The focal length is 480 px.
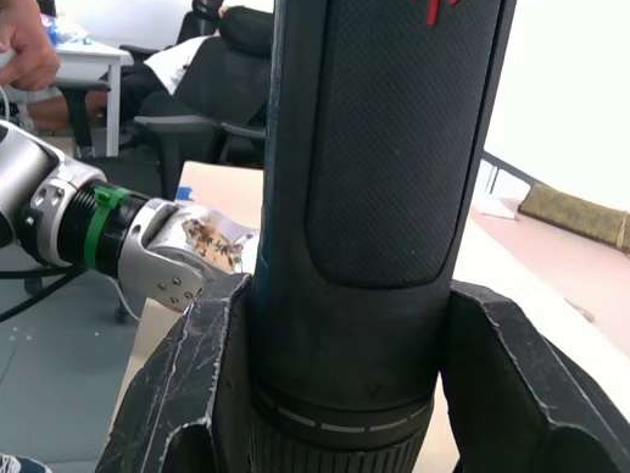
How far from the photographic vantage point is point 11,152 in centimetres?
27.4

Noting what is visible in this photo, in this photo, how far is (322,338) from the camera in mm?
77

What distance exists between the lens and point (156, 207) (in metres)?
0.288

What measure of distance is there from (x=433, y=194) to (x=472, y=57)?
19 millimetres

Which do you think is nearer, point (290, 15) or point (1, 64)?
point (290, 15)

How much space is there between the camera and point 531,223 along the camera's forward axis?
0.675 metres

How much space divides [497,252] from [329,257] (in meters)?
0.522

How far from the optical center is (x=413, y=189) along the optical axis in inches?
2.70

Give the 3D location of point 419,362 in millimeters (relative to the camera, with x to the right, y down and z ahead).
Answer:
(18, 22, 83)

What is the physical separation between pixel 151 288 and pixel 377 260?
239 millimetres

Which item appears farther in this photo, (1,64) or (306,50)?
(1,64)

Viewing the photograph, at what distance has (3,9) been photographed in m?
0.550

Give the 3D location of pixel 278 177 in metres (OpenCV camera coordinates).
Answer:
(-0.005, -0.009, 0.071)

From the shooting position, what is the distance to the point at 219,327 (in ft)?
0.231

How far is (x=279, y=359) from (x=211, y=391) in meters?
0.022

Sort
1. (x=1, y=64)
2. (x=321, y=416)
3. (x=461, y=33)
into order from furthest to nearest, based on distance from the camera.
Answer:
(x=1, y=64)
(x=321, y=416)
(x=461, y=33)

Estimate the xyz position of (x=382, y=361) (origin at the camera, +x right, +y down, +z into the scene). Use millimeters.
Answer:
(11, 21, 79)

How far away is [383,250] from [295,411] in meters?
0.033

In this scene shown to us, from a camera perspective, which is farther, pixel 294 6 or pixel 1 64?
pixel 1 64

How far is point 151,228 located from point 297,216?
230 millimetres

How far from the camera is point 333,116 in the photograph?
0.065 meters

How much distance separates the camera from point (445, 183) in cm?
7.0

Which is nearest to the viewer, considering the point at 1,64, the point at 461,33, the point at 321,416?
the point at 461,33
